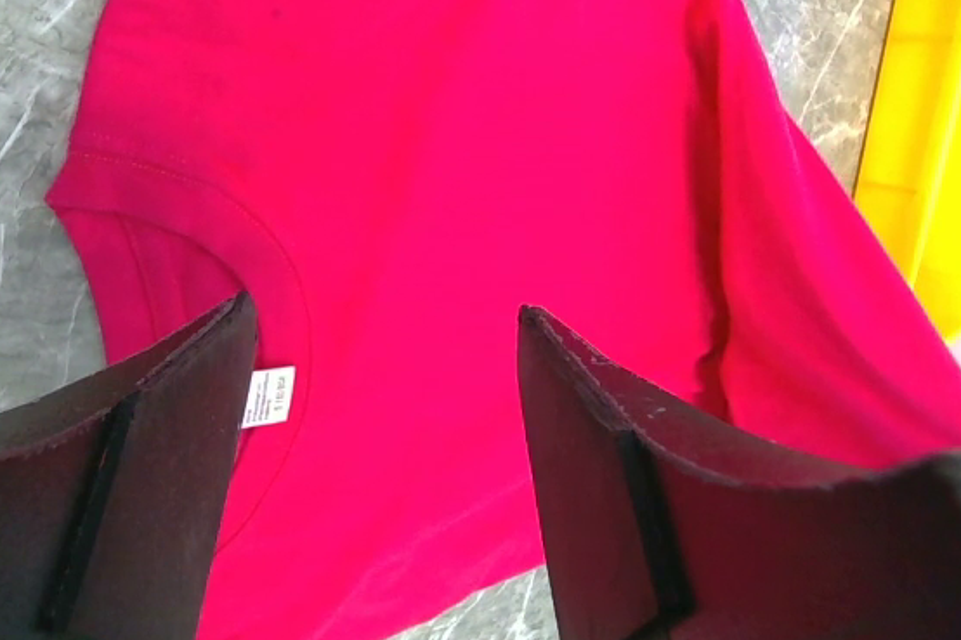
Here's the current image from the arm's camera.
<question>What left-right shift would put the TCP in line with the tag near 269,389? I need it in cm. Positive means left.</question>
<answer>5.2</answer>
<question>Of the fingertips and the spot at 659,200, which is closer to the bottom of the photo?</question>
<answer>the fingertips</answer>
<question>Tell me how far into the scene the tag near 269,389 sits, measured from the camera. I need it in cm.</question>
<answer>27.2</answer>
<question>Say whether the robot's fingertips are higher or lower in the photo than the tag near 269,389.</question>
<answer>higher</answer>
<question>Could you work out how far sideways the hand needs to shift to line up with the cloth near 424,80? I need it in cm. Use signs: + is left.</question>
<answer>-0.9</answer>
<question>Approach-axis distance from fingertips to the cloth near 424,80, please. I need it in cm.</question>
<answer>14.6</answer>
